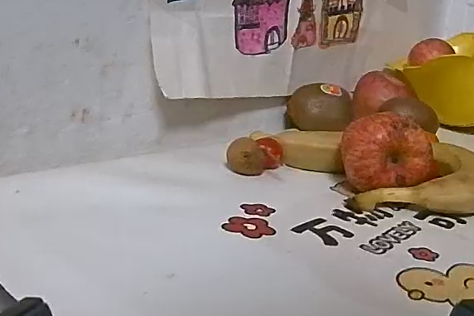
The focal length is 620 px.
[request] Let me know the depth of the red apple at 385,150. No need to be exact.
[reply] 424 millimetres, roughly.
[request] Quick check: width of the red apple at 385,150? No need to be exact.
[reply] 67 millimetres or so.
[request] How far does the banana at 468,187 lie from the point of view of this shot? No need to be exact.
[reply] It's about 420 millimetres away.
